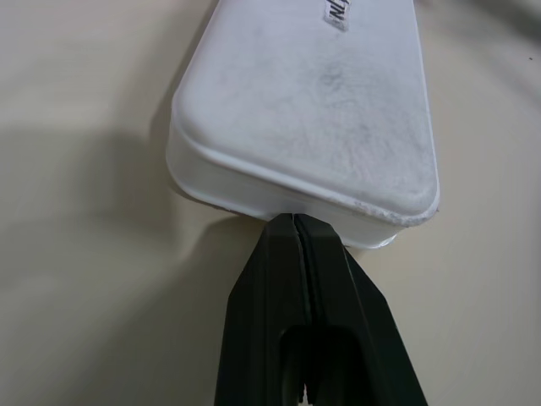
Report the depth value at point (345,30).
I'd say 11.7 cm.
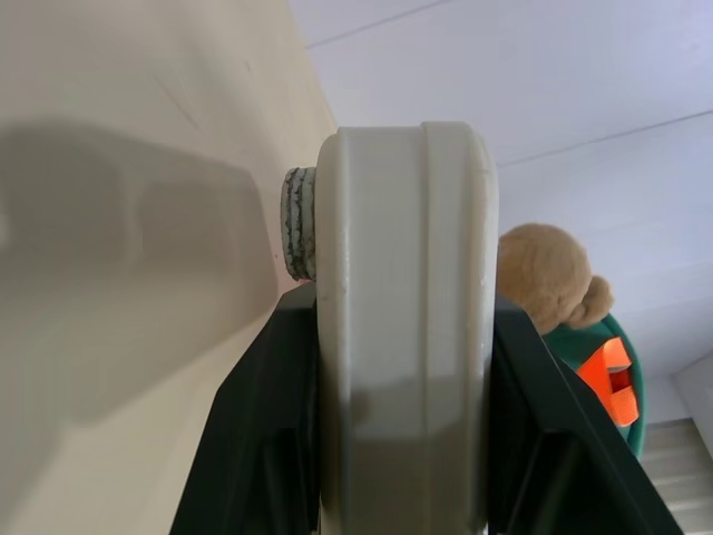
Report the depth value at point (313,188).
I'd say 7.6 cm.
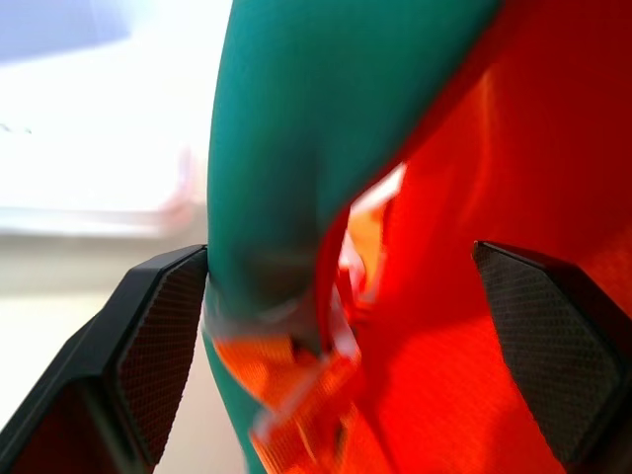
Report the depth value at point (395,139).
I'd say 6.7 cm.
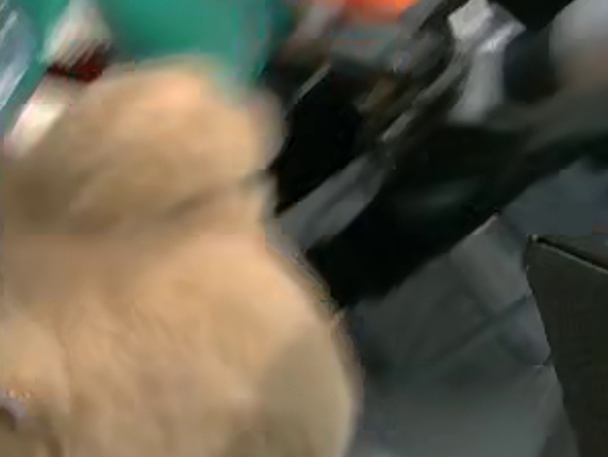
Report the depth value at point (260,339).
I'd say 10.2 cm.
